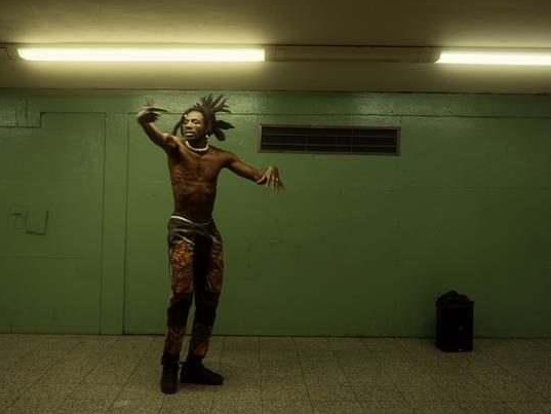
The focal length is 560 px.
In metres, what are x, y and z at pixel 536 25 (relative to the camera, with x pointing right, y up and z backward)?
(1.68, 1.17, -3.64)

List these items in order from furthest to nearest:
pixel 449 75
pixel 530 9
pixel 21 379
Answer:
1. pixel 449 75
2. pixel 21 379
3. pixel 530 9

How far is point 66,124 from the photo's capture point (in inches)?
219

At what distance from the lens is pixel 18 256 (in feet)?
18.1

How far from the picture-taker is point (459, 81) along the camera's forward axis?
203 inches

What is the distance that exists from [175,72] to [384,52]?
5.94 ft

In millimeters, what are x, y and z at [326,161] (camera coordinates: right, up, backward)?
(517, 457, -5645)

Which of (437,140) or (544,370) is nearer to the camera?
(544,370)

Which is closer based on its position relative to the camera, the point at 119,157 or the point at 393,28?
the point at 393,28

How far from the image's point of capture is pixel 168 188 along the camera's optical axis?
18.3ft

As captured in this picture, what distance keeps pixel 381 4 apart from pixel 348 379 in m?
2.72

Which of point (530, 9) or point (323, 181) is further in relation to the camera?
point (323, 181)

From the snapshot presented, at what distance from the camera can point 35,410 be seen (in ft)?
11.7

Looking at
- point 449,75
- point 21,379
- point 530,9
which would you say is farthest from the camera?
point 449,75

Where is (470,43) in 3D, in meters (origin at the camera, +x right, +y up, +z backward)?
(1.39, 1.17, -4.02)

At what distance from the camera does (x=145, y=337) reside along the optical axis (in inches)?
216

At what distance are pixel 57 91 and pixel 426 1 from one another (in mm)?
3842

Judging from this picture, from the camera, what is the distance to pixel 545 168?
226 inches

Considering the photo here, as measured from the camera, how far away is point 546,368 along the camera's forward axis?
472 cm

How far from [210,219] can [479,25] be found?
2.29 meters

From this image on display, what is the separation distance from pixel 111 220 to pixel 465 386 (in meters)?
3.57

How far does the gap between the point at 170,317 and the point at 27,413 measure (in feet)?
3.58

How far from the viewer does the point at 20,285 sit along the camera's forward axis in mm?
5509
